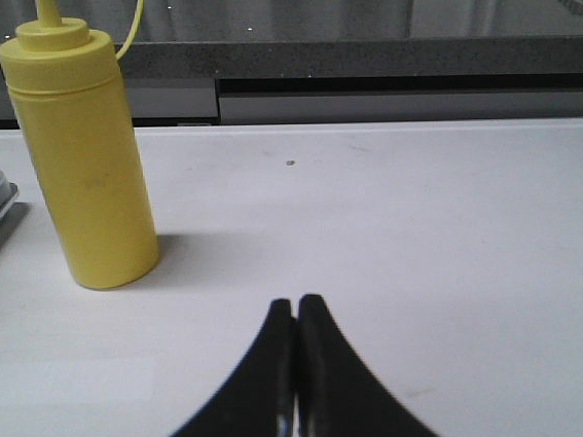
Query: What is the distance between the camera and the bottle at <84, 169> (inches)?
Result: 11.9 inches
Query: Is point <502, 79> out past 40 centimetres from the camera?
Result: yes
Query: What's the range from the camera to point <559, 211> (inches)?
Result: 16.6 inches
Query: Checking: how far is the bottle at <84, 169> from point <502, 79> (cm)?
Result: 47.9 centimetres
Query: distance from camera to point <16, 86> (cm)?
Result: 27.4 centimetres
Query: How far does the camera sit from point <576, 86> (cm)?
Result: 56.9 centimetres
